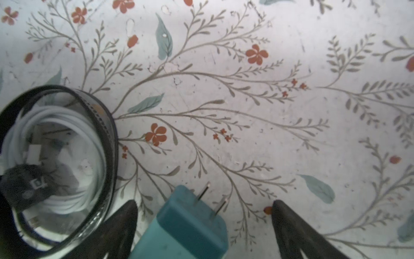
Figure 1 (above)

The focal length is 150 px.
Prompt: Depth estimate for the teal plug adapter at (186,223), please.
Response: 0.075 metres

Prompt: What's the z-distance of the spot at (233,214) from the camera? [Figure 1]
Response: 0.100 metres

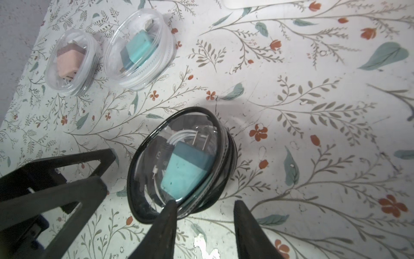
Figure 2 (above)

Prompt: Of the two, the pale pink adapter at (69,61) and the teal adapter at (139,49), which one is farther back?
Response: the pale pink adapter

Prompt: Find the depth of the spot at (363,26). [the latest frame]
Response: 0.137 metres

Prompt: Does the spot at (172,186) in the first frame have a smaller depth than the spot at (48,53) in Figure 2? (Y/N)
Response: Y

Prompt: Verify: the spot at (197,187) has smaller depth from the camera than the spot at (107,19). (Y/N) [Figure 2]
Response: Y

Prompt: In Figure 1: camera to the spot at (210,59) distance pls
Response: 0.104 metres

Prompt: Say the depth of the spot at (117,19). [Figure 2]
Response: 0.275 metres

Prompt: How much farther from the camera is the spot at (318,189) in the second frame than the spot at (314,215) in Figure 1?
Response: 0.026 metres

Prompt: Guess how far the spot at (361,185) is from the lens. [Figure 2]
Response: 0.115 metres

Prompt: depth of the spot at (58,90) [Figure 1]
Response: 0.105 metres

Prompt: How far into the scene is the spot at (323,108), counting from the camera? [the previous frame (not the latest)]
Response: 0.099 metres

